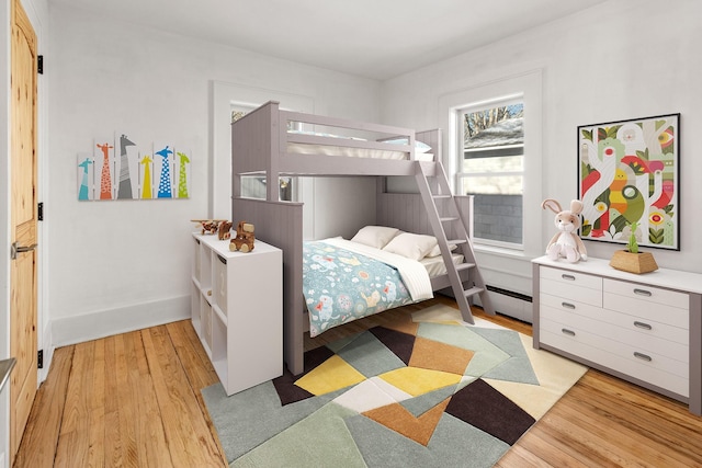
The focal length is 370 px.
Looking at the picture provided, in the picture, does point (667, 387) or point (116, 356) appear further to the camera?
point (116, 356)

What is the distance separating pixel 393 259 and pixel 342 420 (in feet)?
5.09

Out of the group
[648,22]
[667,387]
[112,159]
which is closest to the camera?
[667,387]

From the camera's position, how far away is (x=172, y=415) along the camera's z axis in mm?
1992

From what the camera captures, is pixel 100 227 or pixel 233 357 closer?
pixel 233 357

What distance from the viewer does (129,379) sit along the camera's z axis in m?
2.37

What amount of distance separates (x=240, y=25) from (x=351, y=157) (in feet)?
4.79

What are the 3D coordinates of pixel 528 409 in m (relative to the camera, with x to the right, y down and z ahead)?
(0.96, 0.95, 2.02)

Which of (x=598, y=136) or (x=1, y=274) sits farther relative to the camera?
(x=598, y=136)

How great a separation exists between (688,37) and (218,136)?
3607 millimetres

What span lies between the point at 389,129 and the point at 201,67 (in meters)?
1.82

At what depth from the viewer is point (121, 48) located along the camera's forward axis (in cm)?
304

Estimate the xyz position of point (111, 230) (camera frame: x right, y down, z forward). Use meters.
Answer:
(-2.00, -0.03, 3.10)

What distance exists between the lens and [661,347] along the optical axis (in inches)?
83.4

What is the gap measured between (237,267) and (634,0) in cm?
324

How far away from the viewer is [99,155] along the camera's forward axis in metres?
2.99

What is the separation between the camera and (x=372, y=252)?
3.46m

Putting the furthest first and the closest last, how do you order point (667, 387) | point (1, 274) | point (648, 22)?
point (648, 22) > point (667, 387) > point (1, 274)

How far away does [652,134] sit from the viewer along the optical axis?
8.35 feet

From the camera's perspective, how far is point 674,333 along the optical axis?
6.81 feet

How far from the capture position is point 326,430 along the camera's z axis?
185cm

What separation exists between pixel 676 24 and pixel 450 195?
1.95 meters

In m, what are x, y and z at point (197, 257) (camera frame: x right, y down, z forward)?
(-1.28, 0.19, 3.11)
